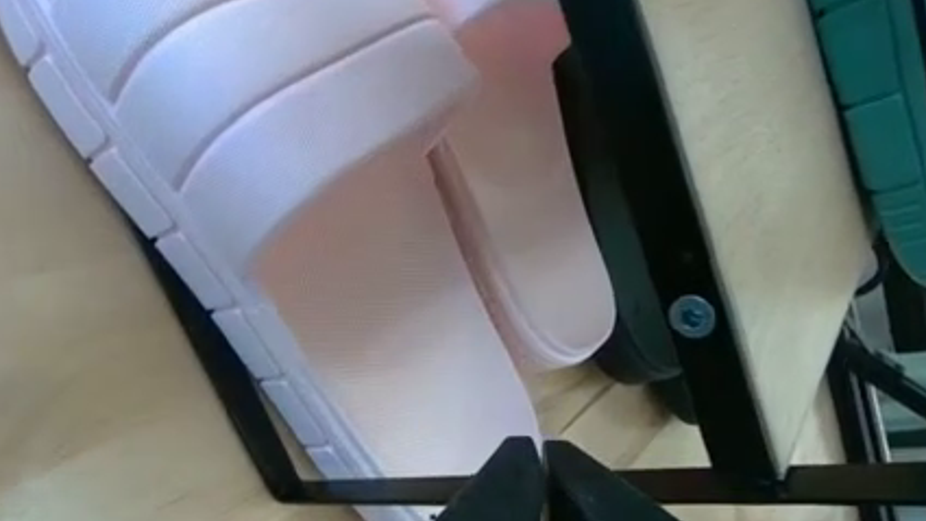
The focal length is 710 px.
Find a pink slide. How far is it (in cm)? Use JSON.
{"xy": [249, 68], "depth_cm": 16.8}
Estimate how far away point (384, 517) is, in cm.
24.0
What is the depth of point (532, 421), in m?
0.287
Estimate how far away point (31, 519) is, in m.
0.169
